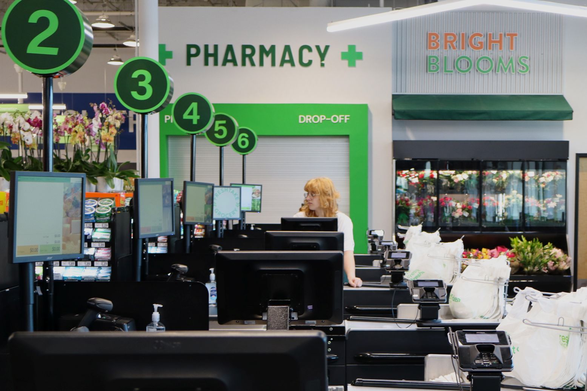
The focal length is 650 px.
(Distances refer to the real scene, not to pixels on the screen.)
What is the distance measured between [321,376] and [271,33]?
10.2 metres

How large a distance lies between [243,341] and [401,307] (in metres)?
3.16

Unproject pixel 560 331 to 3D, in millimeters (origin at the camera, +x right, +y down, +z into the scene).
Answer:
(1035, 529, 2529)

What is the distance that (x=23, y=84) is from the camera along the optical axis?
16.3 m

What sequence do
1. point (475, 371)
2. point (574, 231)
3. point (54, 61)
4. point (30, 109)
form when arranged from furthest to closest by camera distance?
point (30, 109) > point (574, 231) > point (54, 61) > point (475, 371)

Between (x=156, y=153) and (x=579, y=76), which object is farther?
(x=579, y=76)

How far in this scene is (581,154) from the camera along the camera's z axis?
1075cm

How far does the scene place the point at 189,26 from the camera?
10742mm

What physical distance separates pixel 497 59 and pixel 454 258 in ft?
23.8

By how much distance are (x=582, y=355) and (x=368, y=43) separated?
29.1 feet

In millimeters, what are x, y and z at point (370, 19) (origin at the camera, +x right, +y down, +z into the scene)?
(682, -1557, 5754)

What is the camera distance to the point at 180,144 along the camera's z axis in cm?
1081

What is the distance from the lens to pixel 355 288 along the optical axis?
486cm

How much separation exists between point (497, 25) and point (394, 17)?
5926 mm

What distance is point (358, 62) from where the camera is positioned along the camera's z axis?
35.4 ft

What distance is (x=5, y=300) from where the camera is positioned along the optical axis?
2.43m

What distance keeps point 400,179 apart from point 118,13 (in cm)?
717

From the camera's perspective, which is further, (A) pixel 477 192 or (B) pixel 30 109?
(B) pixel 30 109

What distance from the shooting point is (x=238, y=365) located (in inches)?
39.9

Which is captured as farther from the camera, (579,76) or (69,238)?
(579,76)

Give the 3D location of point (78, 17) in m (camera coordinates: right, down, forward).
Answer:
(-0.83, -0.69, 2.52)

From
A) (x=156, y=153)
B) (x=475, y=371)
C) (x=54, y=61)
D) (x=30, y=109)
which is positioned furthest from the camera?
(x=30, y=109)

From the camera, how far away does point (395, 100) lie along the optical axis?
10.6m
